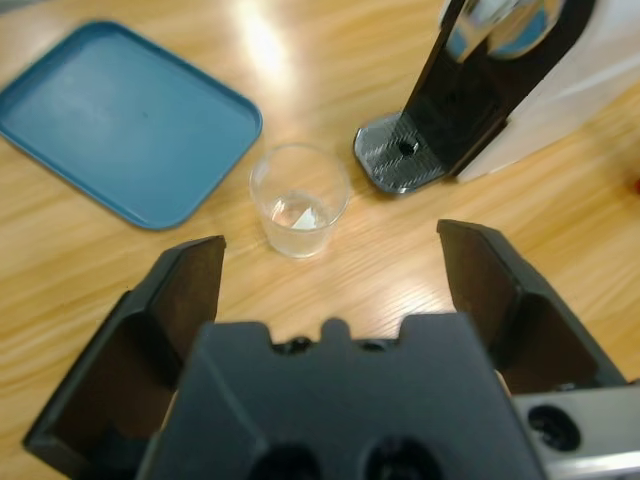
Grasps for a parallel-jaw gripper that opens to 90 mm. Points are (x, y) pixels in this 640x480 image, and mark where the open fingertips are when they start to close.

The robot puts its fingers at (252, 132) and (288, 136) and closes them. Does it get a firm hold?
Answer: No

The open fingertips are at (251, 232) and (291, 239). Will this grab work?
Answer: No

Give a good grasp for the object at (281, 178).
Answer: [[243, 184], [282, 188]]

